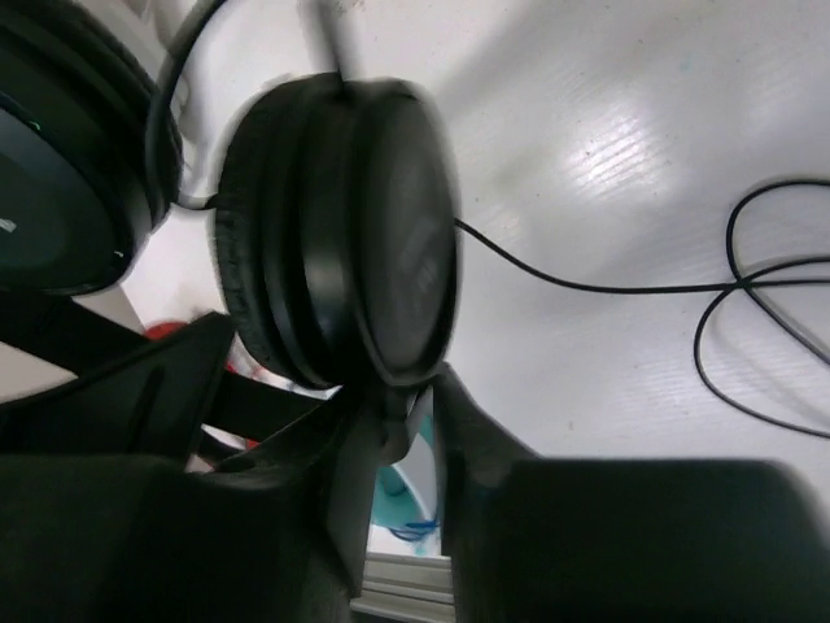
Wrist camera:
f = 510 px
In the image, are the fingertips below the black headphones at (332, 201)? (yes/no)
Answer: yes
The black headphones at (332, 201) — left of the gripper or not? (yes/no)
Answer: yes
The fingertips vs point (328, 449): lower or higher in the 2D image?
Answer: higher
